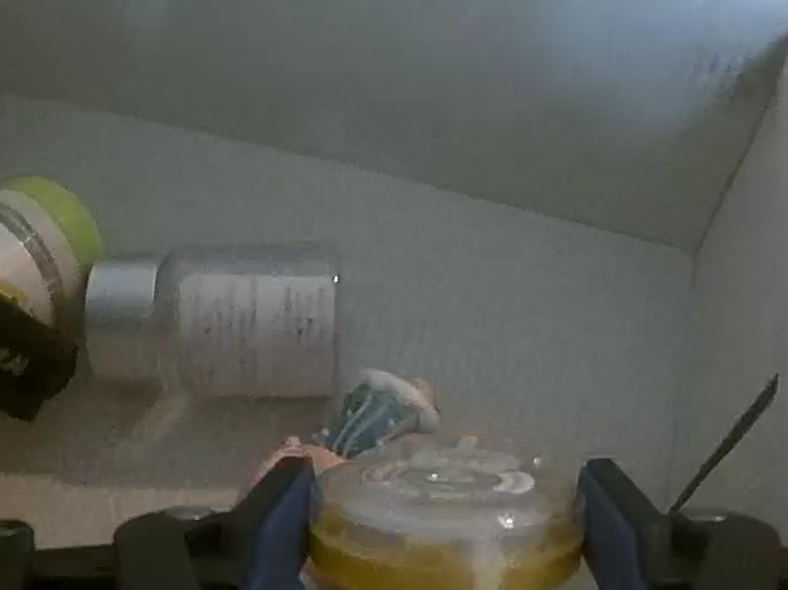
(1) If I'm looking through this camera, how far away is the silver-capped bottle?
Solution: 20.9 cm
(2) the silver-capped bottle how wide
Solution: 3.8 cm
